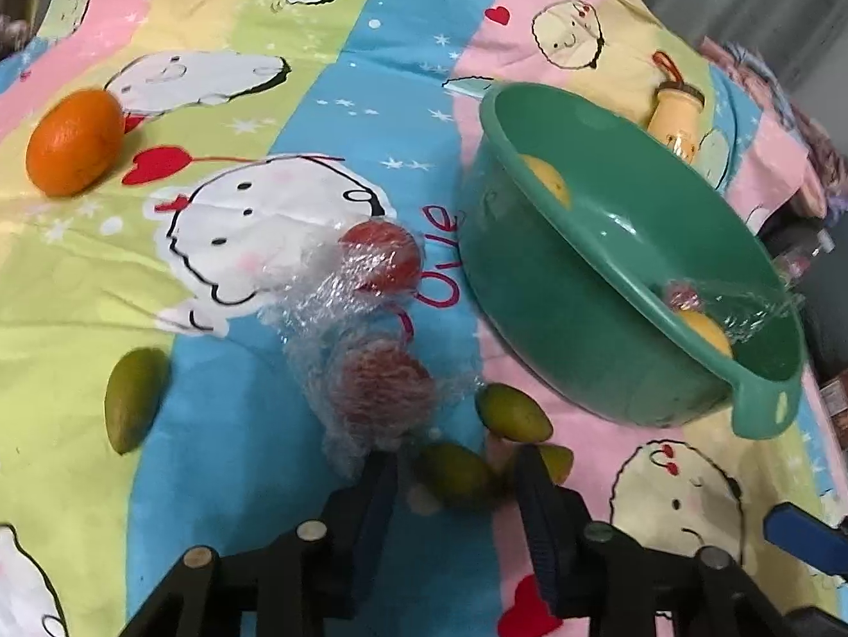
Q: Reading the photo row by row from the bottom, which of the red fruit near (384, 255) or the small green fruit near (509, 412) would you reach first?
A: The small green fruit
Q: Trimming the image from the top edge downward, which of the red fruit near (384, 255) or the small green fruit near (509, 412) stays visible longer?
A: The small green fruit
